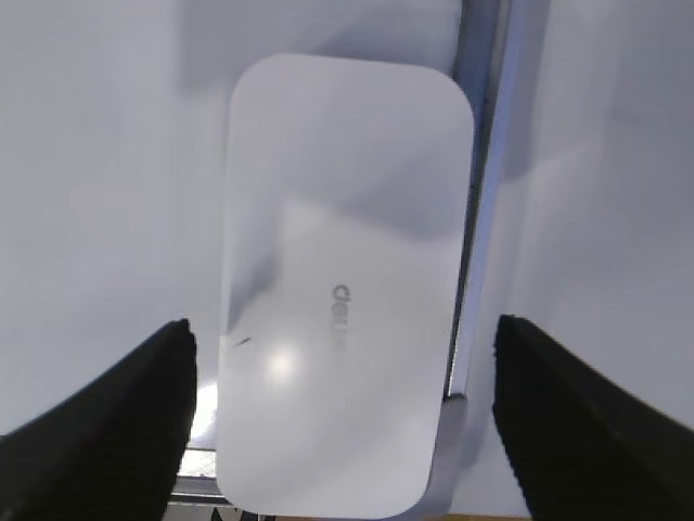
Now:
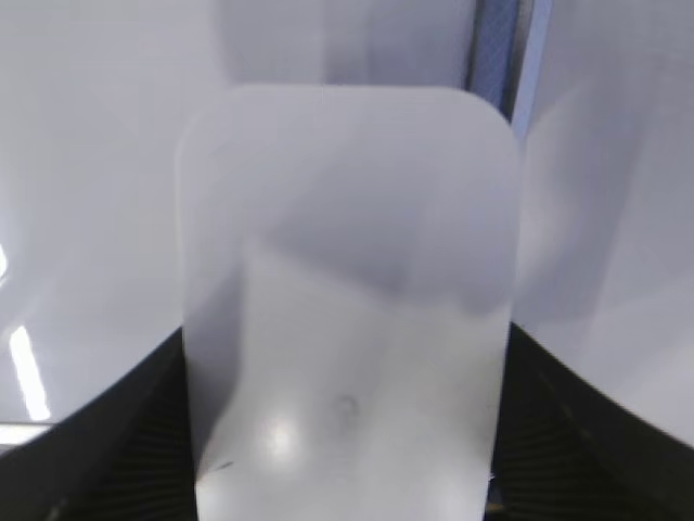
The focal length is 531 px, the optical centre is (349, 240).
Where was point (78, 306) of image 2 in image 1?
[40, 321]
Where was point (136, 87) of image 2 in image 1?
[134, 95]
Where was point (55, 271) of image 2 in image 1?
[23, 280]
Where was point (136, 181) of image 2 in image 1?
[121, 188]
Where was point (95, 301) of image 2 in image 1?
[60, 316]
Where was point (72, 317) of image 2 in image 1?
[31, 334]
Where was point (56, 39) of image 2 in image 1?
[66, 45]
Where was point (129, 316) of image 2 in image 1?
[93, 335]
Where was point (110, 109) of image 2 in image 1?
[106, 114]
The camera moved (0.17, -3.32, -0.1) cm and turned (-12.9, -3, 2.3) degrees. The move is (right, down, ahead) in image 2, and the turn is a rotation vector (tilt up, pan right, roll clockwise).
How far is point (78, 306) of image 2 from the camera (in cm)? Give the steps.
Same point in image 1: (40, 321)
Lens distortion: small
Without the rotation = (40, 321) rotated by (12.9, 3, -2.3) degrees = (80, 211)
Shift in y = 211 - 306 = -95 px
Pixels from centre = 211 - 240 = -29 px
Depth = (focal length × move down - pixels from centre × move ahead) / shift = (531 × (-3.32) - (-29) × (-0.1)) / (-95) = (-1762.92 - 2.9) / (-95) = -1765.82 / (-95) = 18.6 cm
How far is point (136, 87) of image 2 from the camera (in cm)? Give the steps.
Same point in image 1: (134, 95)
Lens distortion: small
Without the rotation = (134, 95) rotated by (12.9, 3, -2.3) degrees = (140, -30)
Shift in y = -30 - 87 = -117 px
Pixels from centre = -30 - 240 = -270 px
Depth = (focal length × move down - pixels from centre × move ahead) / shift = (531 × (-3.32) - (-270) × (-0.1)) / (-117) = (-1762.92 - 27) / (-117) = -1789.92 / (-117) = 15.3 cm
